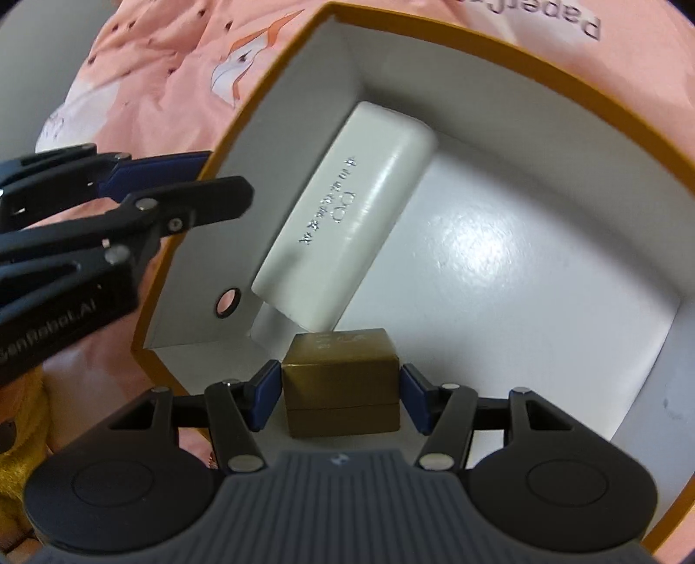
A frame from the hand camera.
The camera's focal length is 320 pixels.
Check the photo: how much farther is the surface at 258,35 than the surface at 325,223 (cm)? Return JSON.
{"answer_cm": 4.4}
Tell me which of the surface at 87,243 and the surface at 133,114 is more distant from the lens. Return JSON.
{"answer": "surface at 133,114"}
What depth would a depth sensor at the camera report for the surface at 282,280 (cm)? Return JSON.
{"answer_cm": 21.3}
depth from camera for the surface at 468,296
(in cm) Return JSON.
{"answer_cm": 20.8}
